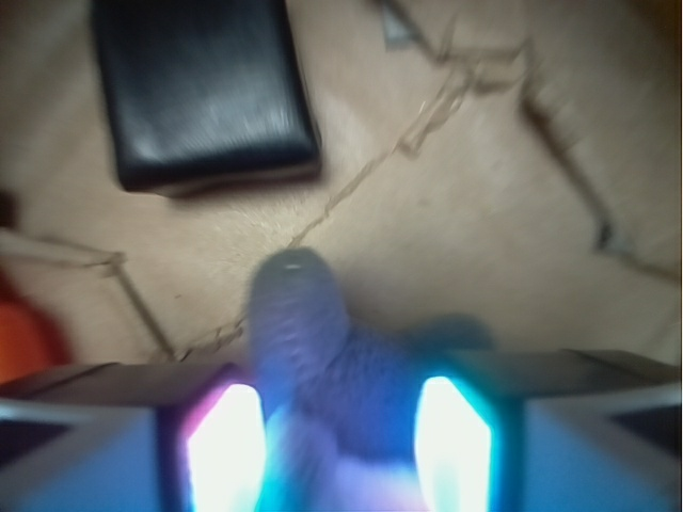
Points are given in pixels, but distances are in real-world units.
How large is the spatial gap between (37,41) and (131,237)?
0.058 metres

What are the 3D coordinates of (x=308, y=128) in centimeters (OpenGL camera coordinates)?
(-0.3, 2.7, -7.2)

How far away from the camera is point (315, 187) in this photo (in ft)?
0.295

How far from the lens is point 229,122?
0.070 m

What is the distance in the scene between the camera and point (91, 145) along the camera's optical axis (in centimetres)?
8.8

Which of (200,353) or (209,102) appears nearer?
(209,102)

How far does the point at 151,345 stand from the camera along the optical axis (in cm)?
9.0

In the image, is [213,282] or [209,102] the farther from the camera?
[213,282]

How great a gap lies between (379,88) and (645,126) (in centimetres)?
7.3

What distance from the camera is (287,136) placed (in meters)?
0.071

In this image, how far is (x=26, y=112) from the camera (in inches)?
3.35

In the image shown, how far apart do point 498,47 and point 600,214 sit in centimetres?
5.1

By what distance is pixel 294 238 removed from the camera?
0.090 m

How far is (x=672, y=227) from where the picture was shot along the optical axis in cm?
8.5

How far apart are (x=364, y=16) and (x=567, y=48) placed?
5.4 cm

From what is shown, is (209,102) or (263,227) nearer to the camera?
(209,102)

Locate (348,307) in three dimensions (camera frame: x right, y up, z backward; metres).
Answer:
(0.006, -0.012, -0.090)

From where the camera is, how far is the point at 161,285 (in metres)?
0.090

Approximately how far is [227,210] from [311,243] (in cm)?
2.3

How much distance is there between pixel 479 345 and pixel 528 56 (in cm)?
7.6

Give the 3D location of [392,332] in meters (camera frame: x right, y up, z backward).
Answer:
(0.017, -0.018, -0.090)
